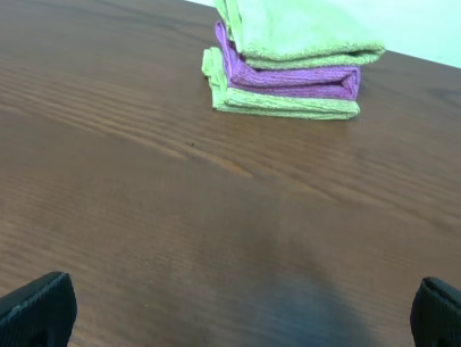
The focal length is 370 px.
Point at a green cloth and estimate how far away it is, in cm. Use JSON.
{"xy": [292, 32], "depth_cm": 35.1}
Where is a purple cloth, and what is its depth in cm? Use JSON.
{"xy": [330, 82], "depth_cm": 37.6}
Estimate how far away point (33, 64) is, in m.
0.40
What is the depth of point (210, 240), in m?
0.27
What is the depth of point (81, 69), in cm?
40.7
